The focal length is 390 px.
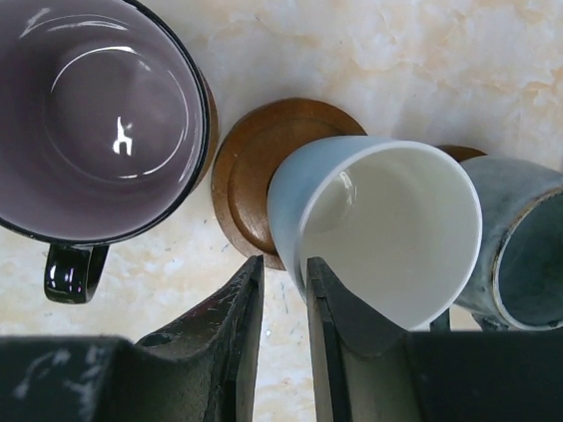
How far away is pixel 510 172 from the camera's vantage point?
203mm

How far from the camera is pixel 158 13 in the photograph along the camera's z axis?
8.39 inches

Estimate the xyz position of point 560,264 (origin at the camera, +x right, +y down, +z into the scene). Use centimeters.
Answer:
(17.1, 3.3, 23.2)

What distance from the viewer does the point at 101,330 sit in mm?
252

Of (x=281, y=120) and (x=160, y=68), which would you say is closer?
(x=160, y=68)

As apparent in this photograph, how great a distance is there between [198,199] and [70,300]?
9.9 centimetres

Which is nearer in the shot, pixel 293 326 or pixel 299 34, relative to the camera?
pixel 299 34

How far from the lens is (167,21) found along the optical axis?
215 mm

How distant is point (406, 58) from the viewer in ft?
0.81

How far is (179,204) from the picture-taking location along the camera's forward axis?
149 mm

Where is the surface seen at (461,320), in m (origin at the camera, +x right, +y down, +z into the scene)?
(0.147, 0.089, 0.313)

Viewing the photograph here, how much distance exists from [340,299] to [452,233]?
0.10 metres

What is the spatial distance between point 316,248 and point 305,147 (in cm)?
6.2

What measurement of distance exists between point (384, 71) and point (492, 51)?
82 millimetres

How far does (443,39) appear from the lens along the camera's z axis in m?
0.25

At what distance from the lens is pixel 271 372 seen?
0.29 metres

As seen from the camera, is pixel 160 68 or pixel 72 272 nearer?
pixel 72 272

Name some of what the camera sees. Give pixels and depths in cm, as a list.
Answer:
- dark grey cup [545,254]: 24.4 cm
- white cup [395,224]: 21.1 cm
- purple cup [87,105]: 20.8 cm
- wooden coaster [251,175]: 23.7 cm
